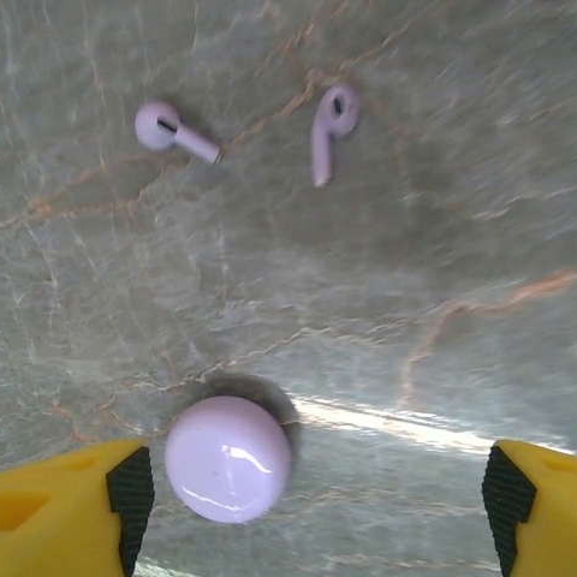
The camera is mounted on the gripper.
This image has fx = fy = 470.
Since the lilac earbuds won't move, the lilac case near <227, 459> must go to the right in the image to meet it.
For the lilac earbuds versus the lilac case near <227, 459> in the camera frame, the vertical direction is up.
